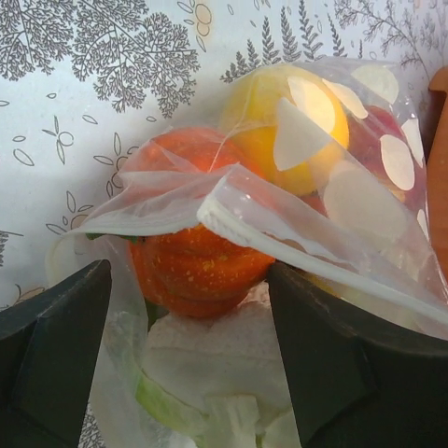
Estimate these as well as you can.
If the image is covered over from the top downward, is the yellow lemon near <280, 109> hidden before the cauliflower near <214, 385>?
yes
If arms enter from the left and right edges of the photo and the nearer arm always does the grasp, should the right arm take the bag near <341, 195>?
yes
